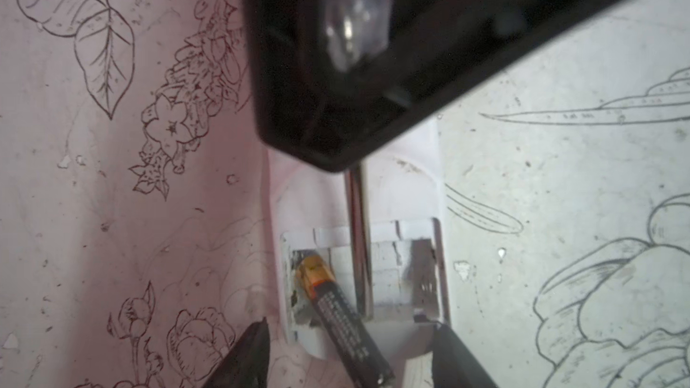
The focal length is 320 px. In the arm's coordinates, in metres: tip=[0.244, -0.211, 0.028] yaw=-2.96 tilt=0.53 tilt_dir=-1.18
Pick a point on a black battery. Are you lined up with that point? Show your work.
Black battery: pixel (344, 327)
Spot straight below the gripper: (345, 346)
Error right in the picture ≈ 0.000 m
Error up in the picture ≈ 0.008 m
Picture right, in the arm's axes = (cos(yaw), sin(yaw)) = (cos(-2.96), sin(-2.96)) = (-0.984, -0.181)
Picture up, in the arm's axes = (-sin(yaw), cos(yaw)) = (0.181, -0.984)
Move = error right * picture right + error up * picture up = 0.000 * (-0.984, -0.181) + 0.008 * (0.181, -0.984) = (0.001, -0.008) m
Goal = tip + move = (0.244, -0.211) + (0.001, -0.008) = (0.245, -0.219) m
Length of the move = sqrt(0.001^2 + (-0.008)^2) = 0.008 m
Lined up (within 0.02 m)? 0.008 < 0.02, so yes
